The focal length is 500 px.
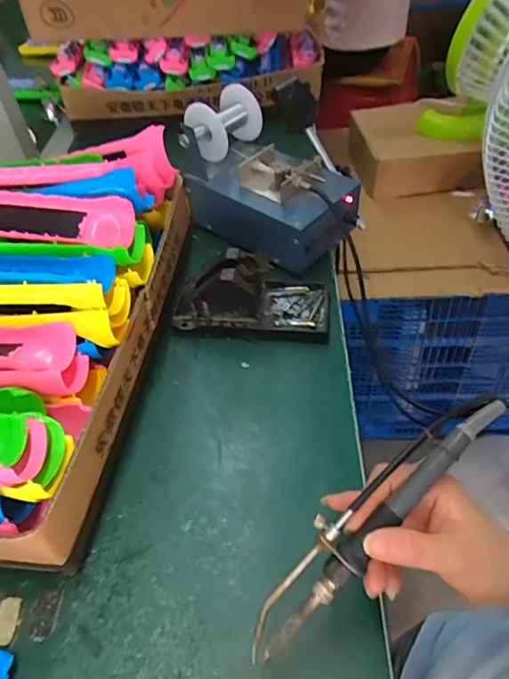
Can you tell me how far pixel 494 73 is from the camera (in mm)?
799

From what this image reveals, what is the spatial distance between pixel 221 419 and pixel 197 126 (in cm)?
34.7

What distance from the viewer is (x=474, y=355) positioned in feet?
3.327

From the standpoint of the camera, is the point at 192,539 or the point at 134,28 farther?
the point at 134,28

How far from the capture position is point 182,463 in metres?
0.425

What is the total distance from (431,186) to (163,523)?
810 mm

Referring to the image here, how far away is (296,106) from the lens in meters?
0.574

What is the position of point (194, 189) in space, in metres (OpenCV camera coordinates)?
(-0.072, -0.180, 0.600)

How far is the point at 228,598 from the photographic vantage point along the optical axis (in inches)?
13.82

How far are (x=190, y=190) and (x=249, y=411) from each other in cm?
29.8

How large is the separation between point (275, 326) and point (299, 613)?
281 mm

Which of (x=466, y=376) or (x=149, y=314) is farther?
(x=466, y=376)

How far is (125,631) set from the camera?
344 millimetres

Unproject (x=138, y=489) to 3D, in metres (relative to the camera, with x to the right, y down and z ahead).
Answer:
(-0.096, 0.124, 0.412)

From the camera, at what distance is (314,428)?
17.08 inches

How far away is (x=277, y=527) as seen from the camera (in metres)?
0.381

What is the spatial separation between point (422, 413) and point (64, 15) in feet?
3.332

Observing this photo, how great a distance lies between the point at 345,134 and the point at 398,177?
228 millimetres

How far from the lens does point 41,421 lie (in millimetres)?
343

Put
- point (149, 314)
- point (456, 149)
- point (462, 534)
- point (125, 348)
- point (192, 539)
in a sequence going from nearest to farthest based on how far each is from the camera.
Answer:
point (462, 534)
point (192, 539)
point (125, 348)
point (149, 314)
point (456, 149)

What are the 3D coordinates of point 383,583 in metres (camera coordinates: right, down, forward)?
(0.076, 0.144, 0.296)

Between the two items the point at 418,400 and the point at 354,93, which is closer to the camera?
the point at 418,400

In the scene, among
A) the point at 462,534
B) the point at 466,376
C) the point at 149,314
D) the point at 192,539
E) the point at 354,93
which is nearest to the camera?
the point at 462,534
